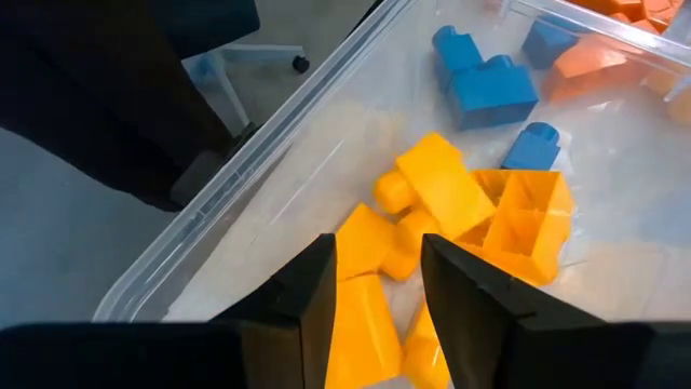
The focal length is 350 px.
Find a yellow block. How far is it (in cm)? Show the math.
Pixel: (365, 231)
Endpoints: (338, 232), (382, 263)
Size in the image = sqrt((382 - 338)**2 + (263 - 232)**2) = 54 px
Real size ~ 4.0 cm
Depth = focal length * real size / size in the image = 350 * 4.0 / 54 = 25.9 cm
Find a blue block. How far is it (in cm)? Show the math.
Pixel: (533, 151)
Endpoints: (515, 141), (554, 160)
Size in the image = sqrt((554 - 515)**2 + (160 - 141)**2) = 43 px
Real size ~ 3.2 cm
Depth = focal length * real size / size in the image = 350 * 3.2 / 43 = 26.0 cm
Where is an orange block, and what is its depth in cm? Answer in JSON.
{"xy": [516, 241], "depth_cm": 21.3}
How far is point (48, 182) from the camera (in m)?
1.263
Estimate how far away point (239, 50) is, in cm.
144.7
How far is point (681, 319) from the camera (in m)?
0.247
